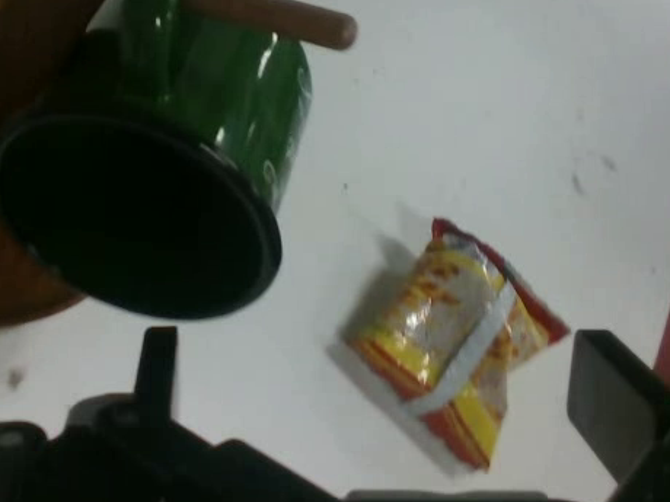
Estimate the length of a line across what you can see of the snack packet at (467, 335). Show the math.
Actual span: about 8.0 cm
Edges: (408, 413), (516, 272)
Apparent span = sqrt((516 - 408)^2 + (413 - 272)^2) = 178 px
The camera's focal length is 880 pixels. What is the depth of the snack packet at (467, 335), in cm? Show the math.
Distance from the camera = focal length * actual span / apparent span = 880 * 8.0 / 178 = 39.6 cm
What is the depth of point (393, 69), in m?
0.464
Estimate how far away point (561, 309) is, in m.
0.462
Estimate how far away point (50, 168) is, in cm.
26.1
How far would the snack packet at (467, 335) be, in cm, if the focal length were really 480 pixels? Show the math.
Distance from the camera = focal length * actual span / apparent span = 480 * 8.0 / 178 = 21.6 cm
